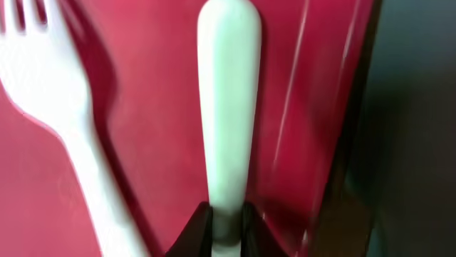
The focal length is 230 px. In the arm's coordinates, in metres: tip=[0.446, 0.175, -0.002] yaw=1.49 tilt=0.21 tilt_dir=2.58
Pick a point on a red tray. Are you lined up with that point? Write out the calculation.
Red tray: at (142, 157)
Where the gripper would land: (225, 212)
Offset right in the picture ≈ -0.032 m
Offset up in the picture ≈ 0.023 m
Picture right, in the arm's axes = (cos(yaw), sin(yaw)) = (cos(1.49), sin(1.49)) = (0.081, 0.997)
Picture up, in the arm's axes = (-sin(yaw), cos(yaw)) = (-0.997, 0.081)
Move = offset right × picture right + offset up × picture up = -0.032 × (0.081, 0.997) + 0.023 × (-0.997, 0.081) = (-0.026, -0.030) m
New position = tip + move = (0.446, 0.175) + (-0.026, -0.030) = (0.420, 0.145) m
Distance to move = √((-0.026)² + (-0.030)²) = 0.040 m
Lined up (within 0.02 m)? 0.040 ≥ 0.02, so no
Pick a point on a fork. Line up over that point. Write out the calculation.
Fork: at (64, 100)
Where the gripper would land: (225, 212)
Offset right in the picture ≈ -0.058 m
Offset up in the picture ≈ 0.046 m
Picture right, in the arm's axes = (cos(yaw), sin(yaw)) = (cos(1.49), sin(1.49)) = (0.081, 0.997)
Picture up, in the arm's axes = (-sin(yaw), cos(yaw)) = (-0.997, 0.081)
Move = offset right × picture right + offset up × picture up = -0.058 × (0.081, 0.997) + 0.046 × (-0.997, 0.081) = (-0.051, -0.054) m
New position = tip + move = (0.446, 0.175) + (-0.051, -0.054) = (0.395, 0.121) m
Distance to move = √((-0.051)² + (-0.054)²) = 0.074 m
Lined up before moving (within 0.02 m)? 0.074 ≥ 0.02, so no
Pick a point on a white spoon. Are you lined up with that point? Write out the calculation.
White spoon: at (228, 107)
Where the gripper would land: (225, 212)
Offset right in the picture ≈ 0.001 m
Offset up in the picture ≈ 0.044 m
Picture right, in the arm's axes = (cos(yaw), sin(yaw)) = (cos(1.49), sin(1.49)) = (0.081, 0.997)
Picture up, in the arm's axes = (-sin(yaw), cos(yaw)) = (-0.997, 0.081)
Move = offset right × picture right + offset up × picture up = 0.001 × (0.081, 0.997) + 0.044 × (-0.997, 0.081) = (-0.044, 0.005) m
New position = tip + move = (0.446, 0.175) + (-0.044, 0.005) = (0.402, 0.180) m
Distance to move = √((-0.044)² + 0.005²) = 0.044 m
Lined up (within 0.02 m)? 0.044 ≥ 0.02, so no
